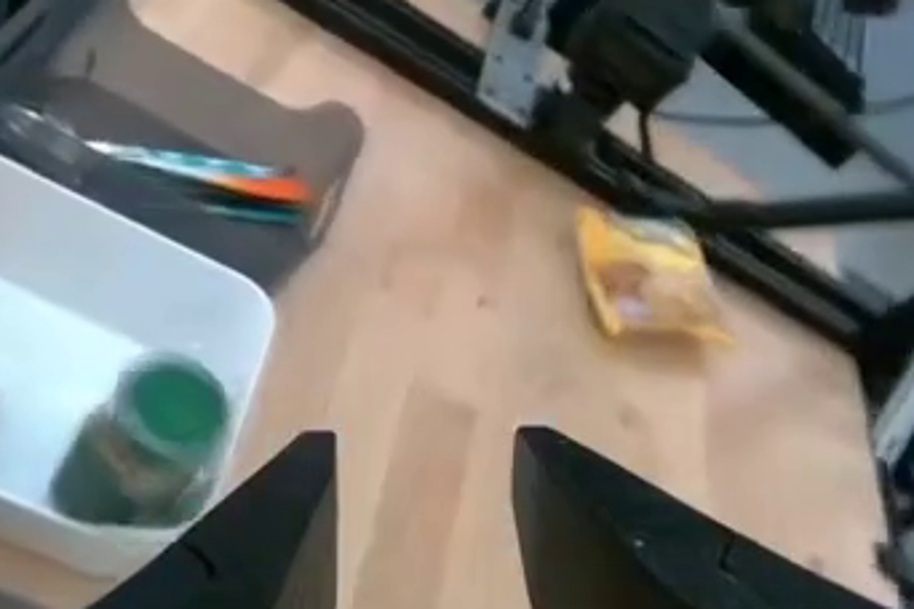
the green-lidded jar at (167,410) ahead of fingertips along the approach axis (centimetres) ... 20
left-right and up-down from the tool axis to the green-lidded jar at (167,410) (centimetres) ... left 8; down 9
